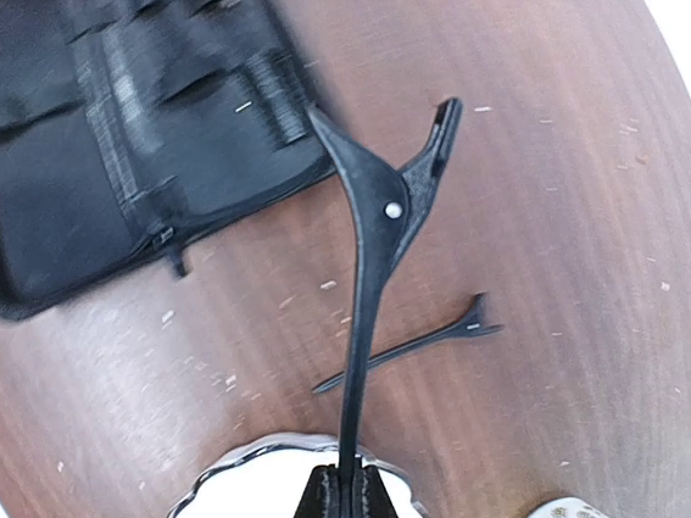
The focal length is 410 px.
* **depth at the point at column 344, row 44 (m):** 0.231
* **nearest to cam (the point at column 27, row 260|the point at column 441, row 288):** point at column 27, row 260
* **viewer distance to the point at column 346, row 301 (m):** 0.228
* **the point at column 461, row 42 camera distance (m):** 0.247
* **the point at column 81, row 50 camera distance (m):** 0.189
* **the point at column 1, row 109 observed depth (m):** 0.161
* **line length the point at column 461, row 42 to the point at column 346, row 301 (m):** 0.189
